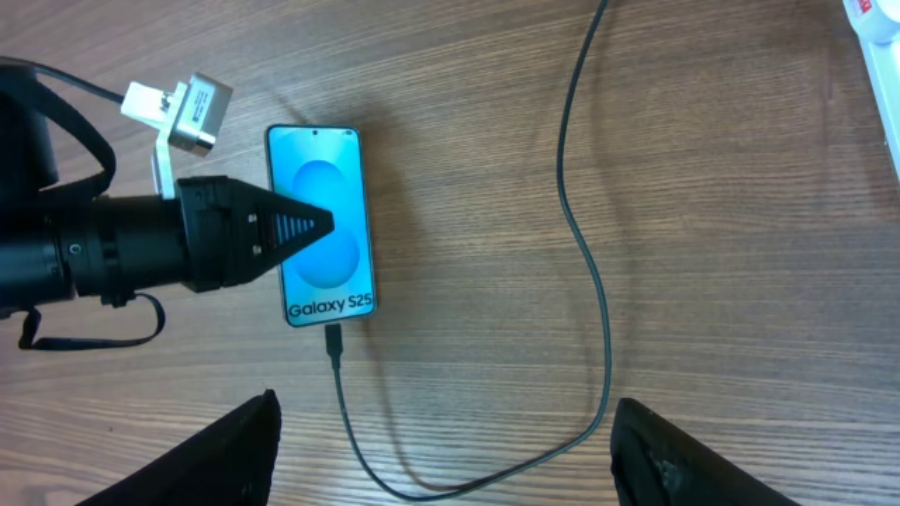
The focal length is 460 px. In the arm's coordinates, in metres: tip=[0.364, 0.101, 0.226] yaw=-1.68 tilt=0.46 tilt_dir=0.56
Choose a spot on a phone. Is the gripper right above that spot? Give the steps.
Phone: pixel (314, 153)
Where the gripper would land: (545, 277)
Offset right in the picture ≈ -0.166 m
Offset up in the picture ≈ 0.087 m
Picture right, in the arm's axes = (cos(yaw), sin(yaw)) = (cos(-1.68), sin(-1.68)) = (-0.109, -0.994)
Picture up, in the arm's axes = (-sin(yaw), cos(yaw)) = (0.994, -0.109)
Move = offset right · picture right + offset up · picture up = -0.166 · (-0.109, -0.994) + 0.087 · (0.994, -0.109) = (0.105, 0.156) m
Target = tip + move = (0.364, 0.101) + (0.105, 0.156) = (0.469, 0.257) m
Distance to move = √(0.105² + 0.156²) = 0.188 m
Lined up (within 0.02 m)? 0.188 ≥ 0.02, so no
